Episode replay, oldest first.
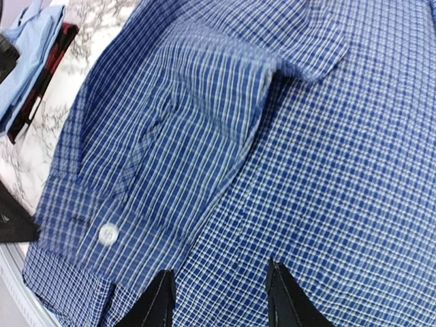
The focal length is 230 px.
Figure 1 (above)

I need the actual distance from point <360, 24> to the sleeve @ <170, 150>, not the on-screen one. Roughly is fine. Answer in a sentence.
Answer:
I'd say 8 inches.
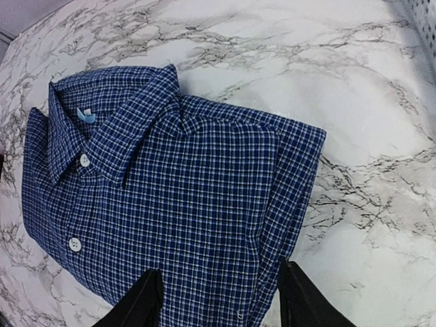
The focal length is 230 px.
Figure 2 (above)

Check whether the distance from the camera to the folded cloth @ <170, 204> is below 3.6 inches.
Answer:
no
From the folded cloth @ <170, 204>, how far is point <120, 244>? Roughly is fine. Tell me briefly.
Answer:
Estimated: 2 inches.
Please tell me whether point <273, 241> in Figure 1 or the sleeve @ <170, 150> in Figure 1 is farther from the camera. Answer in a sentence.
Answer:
The sleeve @ <170, 150> in Figure 1 is farther.
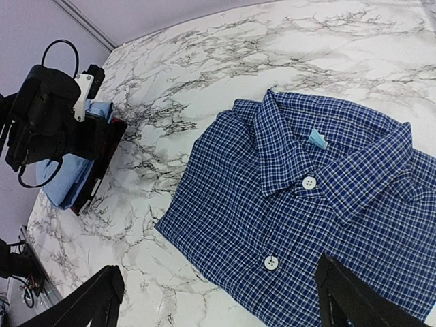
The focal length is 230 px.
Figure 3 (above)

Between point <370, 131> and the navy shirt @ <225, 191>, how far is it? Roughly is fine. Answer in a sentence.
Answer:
That's roughly 6 inches.
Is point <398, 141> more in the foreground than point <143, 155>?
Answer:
yes
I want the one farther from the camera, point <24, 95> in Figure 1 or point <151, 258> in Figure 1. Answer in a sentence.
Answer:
The more distant is point <24, 95> in Figure 1.
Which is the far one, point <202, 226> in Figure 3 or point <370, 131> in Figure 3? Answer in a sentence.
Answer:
Point <202, 226> in Figure 3, it's more distant.
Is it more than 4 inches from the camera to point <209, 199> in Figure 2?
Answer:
yes
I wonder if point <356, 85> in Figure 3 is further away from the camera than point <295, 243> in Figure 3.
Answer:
yes
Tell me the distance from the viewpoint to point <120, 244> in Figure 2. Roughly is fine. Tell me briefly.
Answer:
7 inches or so.
